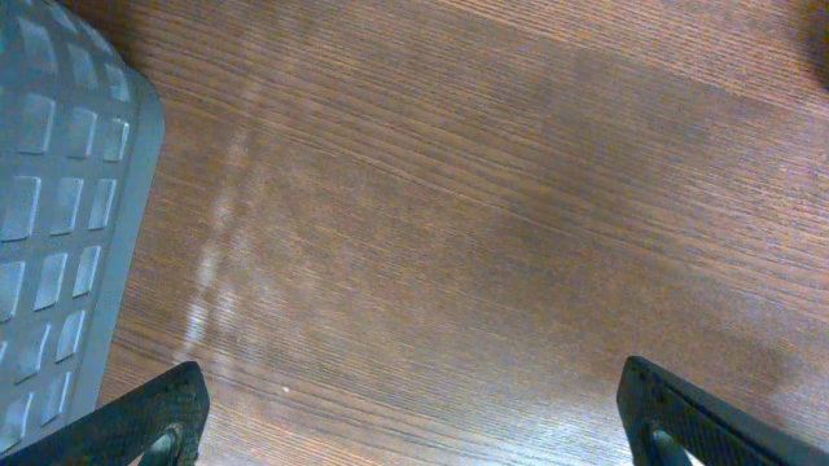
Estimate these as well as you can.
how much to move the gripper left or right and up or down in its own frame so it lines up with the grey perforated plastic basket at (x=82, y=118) Left: 5.8 inches; up: 1.5 inches
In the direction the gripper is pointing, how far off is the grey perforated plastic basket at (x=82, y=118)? 4.6 inches
